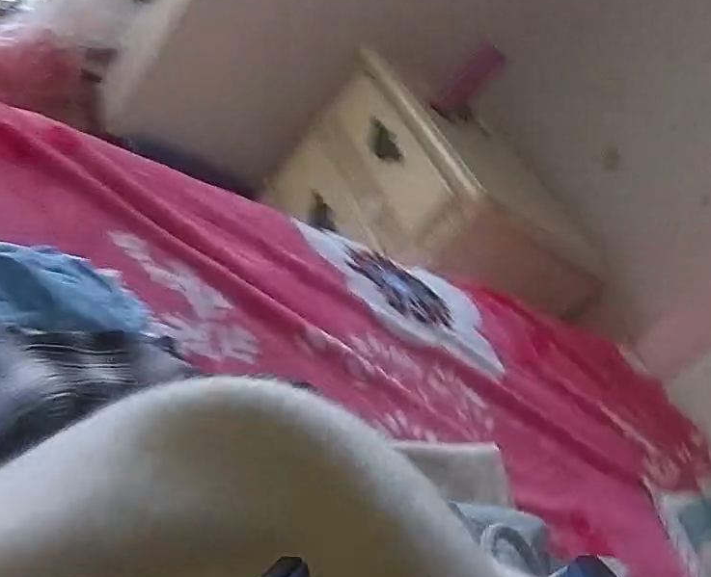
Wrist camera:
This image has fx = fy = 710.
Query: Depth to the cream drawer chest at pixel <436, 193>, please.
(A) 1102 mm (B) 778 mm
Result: (A) 1102 mm
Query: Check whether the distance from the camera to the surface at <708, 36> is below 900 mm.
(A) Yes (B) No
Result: (B) No
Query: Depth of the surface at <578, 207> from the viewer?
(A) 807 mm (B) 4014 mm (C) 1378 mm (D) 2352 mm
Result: (C) 1378 mm
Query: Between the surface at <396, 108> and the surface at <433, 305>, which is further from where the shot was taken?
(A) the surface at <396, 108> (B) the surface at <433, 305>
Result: (A) the surface at <396, 108>
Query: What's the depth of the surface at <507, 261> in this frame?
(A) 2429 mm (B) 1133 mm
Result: (B) 1133 mm
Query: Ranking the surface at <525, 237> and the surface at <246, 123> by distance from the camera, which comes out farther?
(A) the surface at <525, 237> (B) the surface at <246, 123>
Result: (B) the surface at <246, 123>
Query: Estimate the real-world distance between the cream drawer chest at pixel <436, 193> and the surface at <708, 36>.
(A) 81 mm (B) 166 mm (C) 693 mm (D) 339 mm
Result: (C) 693 mm
